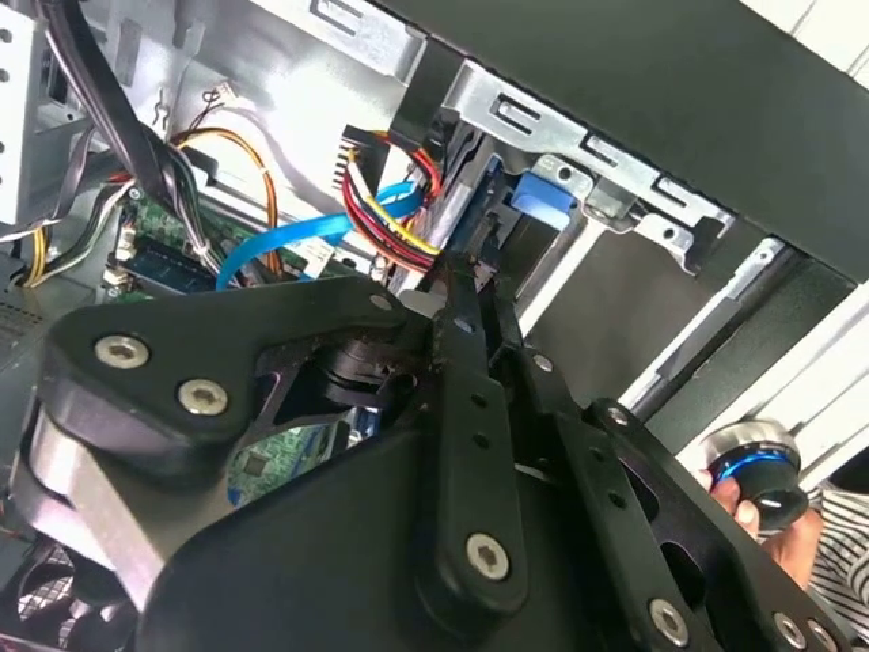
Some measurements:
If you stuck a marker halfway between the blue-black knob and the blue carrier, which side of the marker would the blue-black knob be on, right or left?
right
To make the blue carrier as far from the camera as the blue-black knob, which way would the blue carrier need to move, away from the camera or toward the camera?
away from the camera
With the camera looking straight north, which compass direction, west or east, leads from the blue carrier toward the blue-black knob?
east
